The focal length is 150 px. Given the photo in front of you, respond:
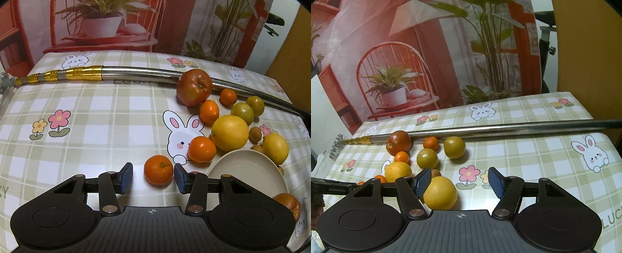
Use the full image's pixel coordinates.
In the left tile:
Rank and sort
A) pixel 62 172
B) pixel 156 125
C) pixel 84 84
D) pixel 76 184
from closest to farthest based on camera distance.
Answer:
pixel 76 184 < pixel 62 172 < pixel 156 125 < pixel 84 84

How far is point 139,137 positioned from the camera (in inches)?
8.01

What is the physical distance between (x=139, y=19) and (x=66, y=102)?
0.411m

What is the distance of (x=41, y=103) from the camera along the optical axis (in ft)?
0.687

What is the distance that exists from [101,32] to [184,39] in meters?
0.332

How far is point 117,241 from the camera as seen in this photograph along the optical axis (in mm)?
40

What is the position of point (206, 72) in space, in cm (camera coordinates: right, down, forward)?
(14.3, -15.6, 33.9)

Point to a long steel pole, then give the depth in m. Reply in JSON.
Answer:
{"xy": [140, 72], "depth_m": 0.252}

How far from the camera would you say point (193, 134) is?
0.220m

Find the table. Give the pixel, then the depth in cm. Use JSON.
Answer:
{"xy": [93, 124], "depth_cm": 20.4}

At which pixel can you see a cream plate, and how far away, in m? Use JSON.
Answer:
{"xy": [251, 171], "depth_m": 0.185}

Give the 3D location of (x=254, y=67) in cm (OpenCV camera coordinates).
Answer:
(80.2, -50.0, 84.0)

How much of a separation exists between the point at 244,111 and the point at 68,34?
0.599m

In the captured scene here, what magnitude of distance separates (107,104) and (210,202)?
0.210m

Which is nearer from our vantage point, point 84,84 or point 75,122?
point 75,122

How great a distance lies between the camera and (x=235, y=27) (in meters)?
0.431

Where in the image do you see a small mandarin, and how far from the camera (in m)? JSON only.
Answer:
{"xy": [158, 169], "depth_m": 0.153}

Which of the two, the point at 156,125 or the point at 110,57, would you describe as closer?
the point at 156,125

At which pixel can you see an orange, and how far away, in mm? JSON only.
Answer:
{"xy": [202, 149], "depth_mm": 173}

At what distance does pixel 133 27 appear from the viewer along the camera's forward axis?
0.429 metres

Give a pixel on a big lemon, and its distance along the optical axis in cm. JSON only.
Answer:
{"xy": [229, 133], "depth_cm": 17.8}

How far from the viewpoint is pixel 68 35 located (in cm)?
38.6

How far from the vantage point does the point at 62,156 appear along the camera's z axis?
0.169 meters
